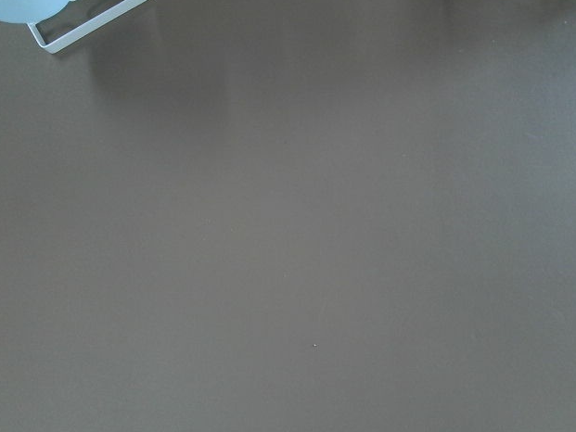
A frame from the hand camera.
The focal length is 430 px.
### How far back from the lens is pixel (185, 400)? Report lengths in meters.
0.392 m

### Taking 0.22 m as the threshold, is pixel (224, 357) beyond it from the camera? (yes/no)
yes

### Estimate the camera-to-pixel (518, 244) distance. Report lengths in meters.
0.389 m

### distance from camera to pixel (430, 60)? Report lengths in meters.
0.391 m

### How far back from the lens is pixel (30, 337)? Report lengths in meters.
0.392 m

